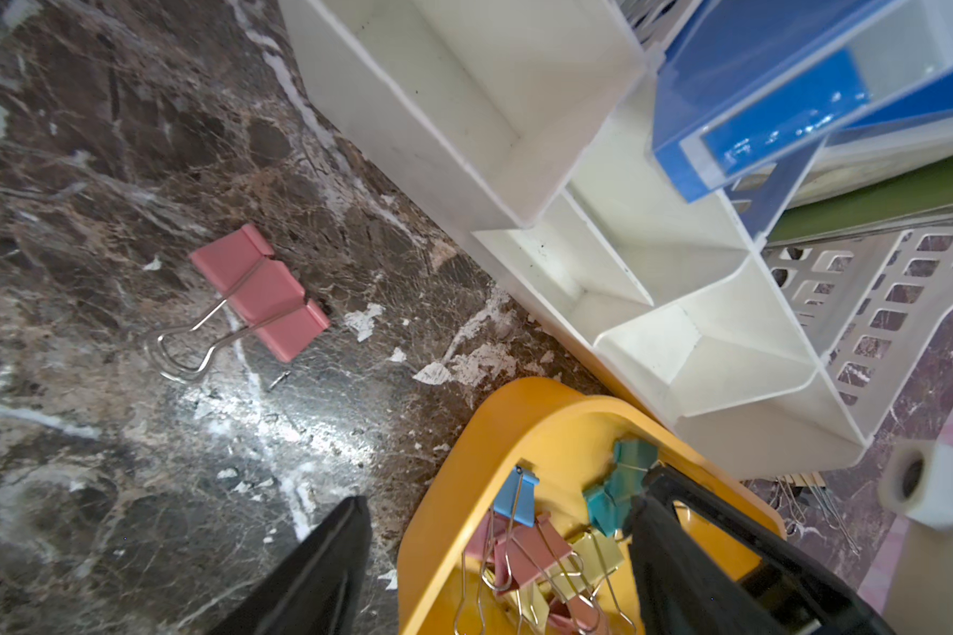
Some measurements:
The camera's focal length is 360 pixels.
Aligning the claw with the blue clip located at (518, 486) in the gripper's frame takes 12 mm right and 90 mm down.
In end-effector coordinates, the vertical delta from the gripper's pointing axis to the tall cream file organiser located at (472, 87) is 101 mm up.
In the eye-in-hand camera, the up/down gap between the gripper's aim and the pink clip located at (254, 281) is 33 mm up.
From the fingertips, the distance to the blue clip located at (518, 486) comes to 122 mm.
